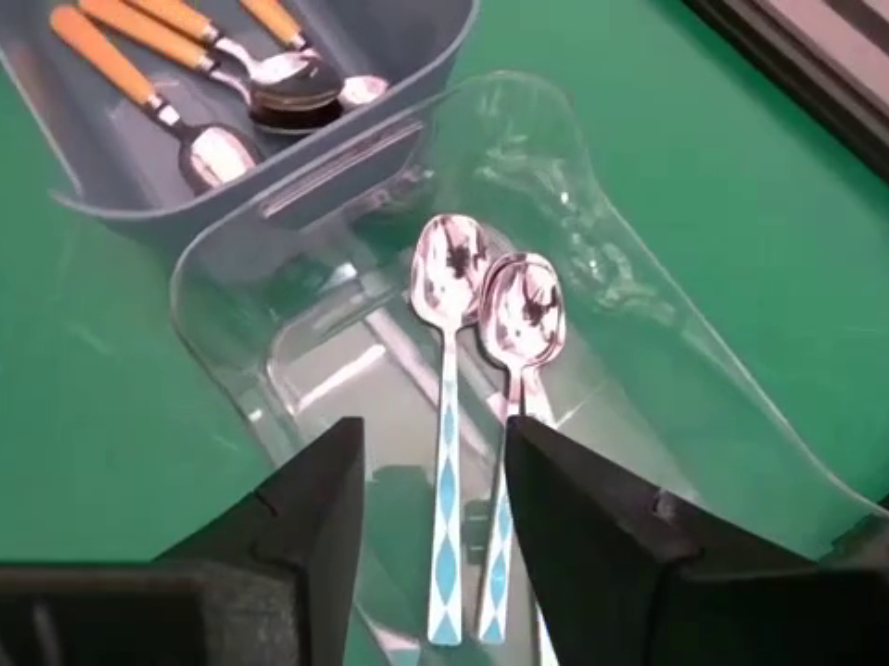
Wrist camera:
Camera-to-thin pale spoon handle seen at (497, 570) range?
[1] 271 millimetres
[2] 154 millimetres
Answer: [1] 271 millimetres
Tell me whether the thin pale spoon handle seen at (497, 570) sits left of the fingers.
[1] Yes
[2] No
Answer: [2] No
Relative to the gripper, where exactly is the light blue handle seen at (443, 618): left/right, above/below, ahead/behind?
[1] 21 millimetres right, then 157 millimetres up, then 110 millimetres forward
[2] 21 millimetres left, then 157 millimetres down, then 110 millimetres forward
[3] 21 millimetres right, then 157 millimetres down, then 110 millimetres forward
[4] 21 millimetres left, then 157 millimetres up, then 110 millimetres forward
Answer: [3] 21 millimetres right, then 157 millimetres down, then 110 millimetres forward
Is it an upward or downward move in the gripper's image to point at the thin pale spoon handle seen at (497, 570)?
[1] up
[2] down
Answer: [2] down
